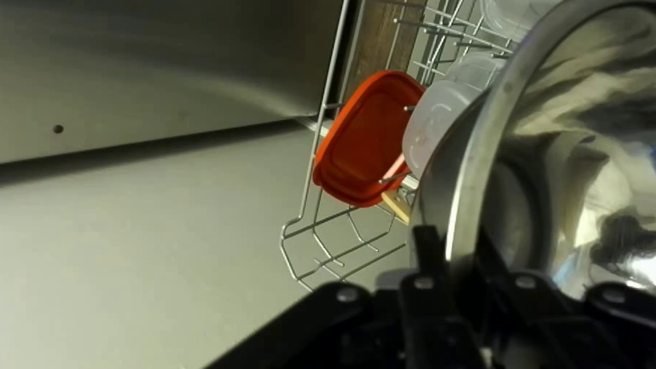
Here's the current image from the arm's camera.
[INFO] pixel (305,32) camera range: 121.2 centimeters.
[INFO] pixel (472,86) camera range: 55.7 centimeters.
[INFO] pixel (346,75) camera range: 137.2 centimeters.
[INFO] pixel (90,3) camera range: 82.7 centimeters.
